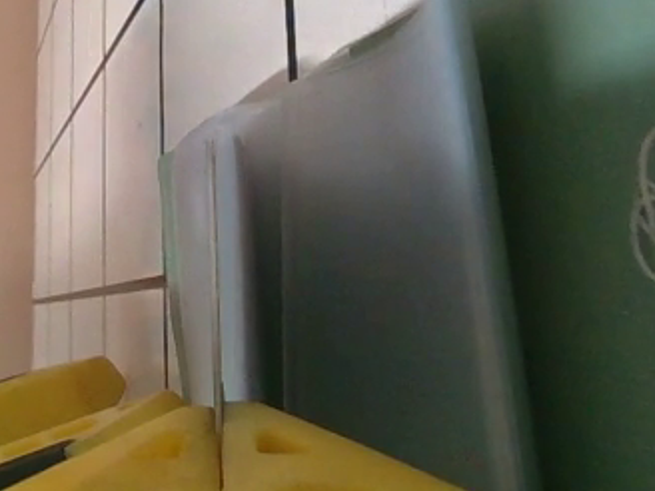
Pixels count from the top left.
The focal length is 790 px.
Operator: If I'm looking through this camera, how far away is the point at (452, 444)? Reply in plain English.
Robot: 3.6 in or so.
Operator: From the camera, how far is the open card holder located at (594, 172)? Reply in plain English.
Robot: About 3.0 in.
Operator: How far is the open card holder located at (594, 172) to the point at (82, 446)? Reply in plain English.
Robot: Roughly 4.7 in.
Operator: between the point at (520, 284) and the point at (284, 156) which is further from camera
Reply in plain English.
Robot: My answer is the point at (284, 156).
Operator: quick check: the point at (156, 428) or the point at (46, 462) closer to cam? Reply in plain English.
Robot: The point at (156, 428), by the look of it.
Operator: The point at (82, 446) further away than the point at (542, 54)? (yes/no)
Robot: Yes
